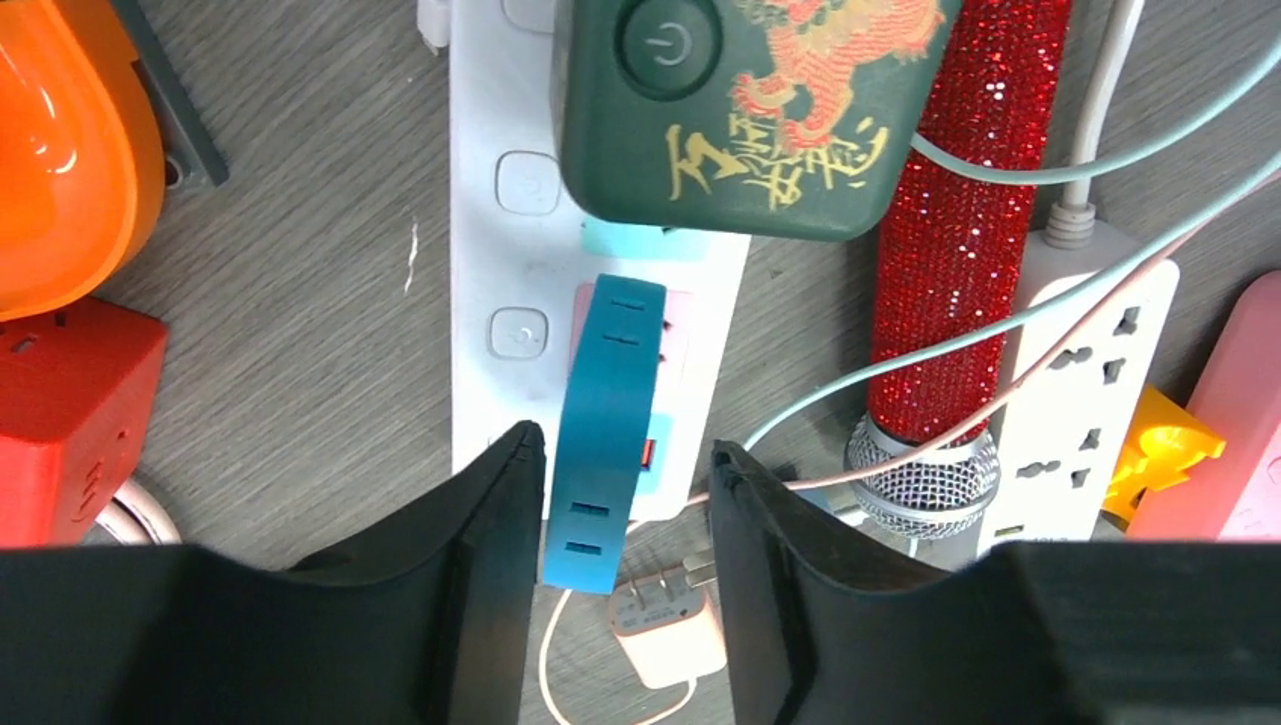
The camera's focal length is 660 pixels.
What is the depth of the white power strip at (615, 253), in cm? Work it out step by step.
True size ≈ 7.8 cm
Opposite edges: (452, 266), (749, 244)
Size in pixels = √((749 - 452)² + (266 - 244)²) = 298 px
Depth = focal length · true size / size in pixels = 660 · 7.8 / 298 = 17.3 cm
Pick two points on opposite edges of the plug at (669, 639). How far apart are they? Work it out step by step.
True size ≈ 5.0 cm
Opposite edges: (649, 578), (683, 681)
Size in pixels = √((683 - 649)² + (681 - 578)²) = 108 px
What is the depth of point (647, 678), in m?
0.287
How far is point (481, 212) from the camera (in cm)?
16.1
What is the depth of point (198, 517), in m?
0.240
